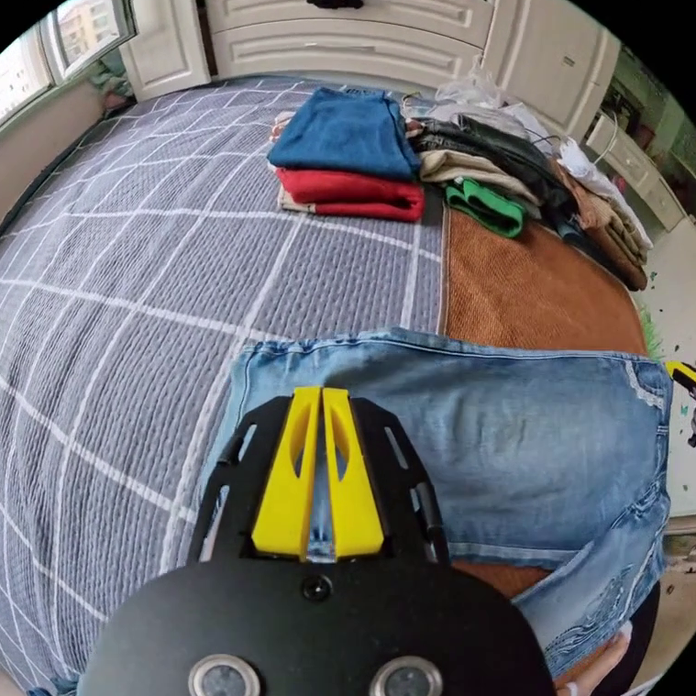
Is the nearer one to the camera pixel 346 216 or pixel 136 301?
pixel 136 301

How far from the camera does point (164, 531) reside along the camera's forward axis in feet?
0.61

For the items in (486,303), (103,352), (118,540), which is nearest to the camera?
(118,540)

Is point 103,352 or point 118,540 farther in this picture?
point 103,352

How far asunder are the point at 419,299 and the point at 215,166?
55.3 centimetres

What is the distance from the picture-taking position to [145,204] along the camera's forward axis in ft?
1.38

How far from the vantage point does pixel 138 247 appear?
0.37 metres

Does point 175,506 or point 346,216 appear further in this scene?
point 346,216

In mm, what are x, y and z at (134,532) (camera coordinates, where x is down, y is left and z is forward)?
(202, 243, 176)

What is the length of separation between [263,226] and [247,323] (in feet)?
0.62

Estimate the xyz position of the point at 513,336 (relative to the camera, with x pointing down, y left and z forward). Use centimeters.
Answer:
(-2.5, -25.7, 36.0)

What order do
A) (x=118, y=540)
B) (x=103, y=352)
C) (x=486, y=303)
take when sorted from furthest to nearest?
(x=486, y=303) → (x=103, y=352) → (x=118, y=540)

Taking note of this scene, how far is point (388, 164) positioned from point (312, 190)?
0.13 metres

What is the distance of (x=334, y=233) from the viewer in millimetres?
403

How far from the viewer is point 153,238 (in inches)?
14.91

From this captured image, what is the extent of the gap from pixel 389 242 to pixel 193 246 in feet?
1.06

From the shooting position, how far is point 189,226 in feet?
1.31

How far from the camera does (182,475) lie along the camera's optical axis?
0.721 ft

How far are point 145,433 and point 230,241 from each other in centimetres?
32.0

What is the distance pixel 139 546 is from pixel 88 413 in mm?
192

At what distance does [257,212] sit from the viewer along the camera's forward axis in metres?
0.41

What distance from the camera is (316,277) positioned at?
36.2cm

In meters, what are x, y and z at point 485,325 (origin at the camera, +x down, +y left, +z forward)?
(-0.039, -0.209, 0.368)
